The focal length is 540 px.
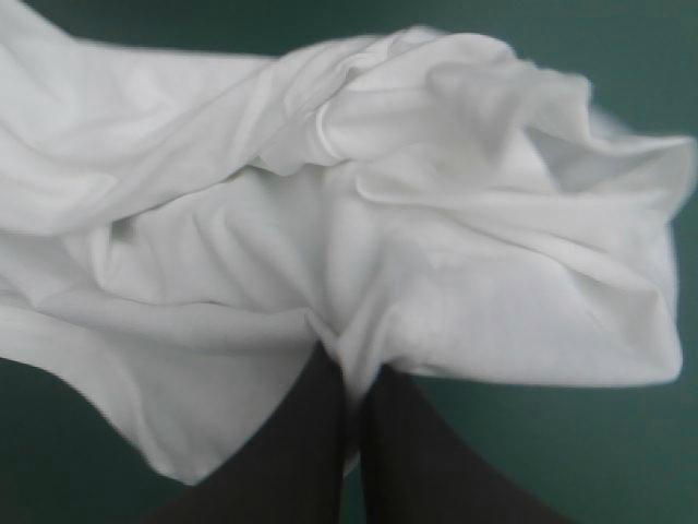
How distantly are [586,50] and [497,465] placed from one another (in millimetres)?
186

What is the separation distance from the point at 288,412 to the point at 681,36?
8.63 inches

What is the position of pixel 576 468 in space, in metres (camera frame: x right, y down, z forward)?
(0.103, 0.105, 0.245)

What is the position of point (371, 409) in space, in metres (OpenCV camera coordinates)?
(0.004, 0.029, 0.091)

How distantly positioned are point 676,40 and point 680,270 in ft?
0.31

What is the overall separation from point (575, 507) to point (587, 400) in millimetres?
51

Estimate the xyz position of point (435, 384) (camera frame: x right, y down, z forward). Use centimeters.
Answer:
(4.1, 6.9, 25.0)

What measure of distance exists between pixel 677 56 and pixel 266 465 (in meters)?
0.23

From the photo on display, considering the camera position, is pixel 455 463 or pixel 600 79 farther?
pixel 600 79

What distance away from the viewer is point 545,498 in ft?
0.82

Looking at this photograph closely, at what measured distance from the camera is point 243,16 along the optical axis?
0.25 m

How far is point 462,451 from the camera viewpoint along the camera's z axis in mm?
77

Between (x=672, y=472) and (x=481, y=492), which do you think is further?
(x=672, y=472)

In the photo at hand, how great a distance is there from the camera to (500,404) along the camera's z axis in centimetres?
24.8

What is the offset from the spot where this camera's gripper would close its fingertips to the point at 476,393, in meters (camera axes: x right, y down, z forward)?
(0.058, 0.040, 0.126)

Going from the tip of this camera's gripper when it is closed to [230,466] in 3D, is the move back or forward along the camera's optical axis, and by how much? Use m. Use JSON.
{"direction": "back", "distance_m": 0.050}

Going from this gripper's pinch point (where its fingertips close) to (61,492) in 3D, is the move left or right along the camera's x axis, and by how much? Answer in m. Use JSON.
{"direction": "left", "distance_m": 0.150}

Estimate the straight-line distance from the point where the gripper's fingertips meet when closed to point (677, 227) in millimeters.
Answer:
176

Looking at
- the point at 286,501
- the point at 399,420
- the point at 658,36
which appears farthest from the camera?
the point at 658,36

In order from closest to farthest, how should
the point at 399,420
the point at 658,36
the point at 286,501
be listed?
1. the point at 286,501
2. the point at 399,420
3. the point at 658,36

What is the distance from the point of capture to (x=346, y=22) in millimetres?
238

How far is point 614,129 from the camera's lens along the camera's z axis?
8.79 inches

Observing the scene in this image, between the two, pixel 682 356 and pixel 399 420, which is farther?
pixel 682 356

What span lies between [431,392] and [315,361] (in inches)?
6.33

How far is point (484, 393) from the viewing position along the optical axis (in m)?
0.25

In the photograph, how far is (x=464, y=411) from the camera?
0.823 feet

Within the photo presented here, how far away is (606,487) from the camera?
24.3 cm
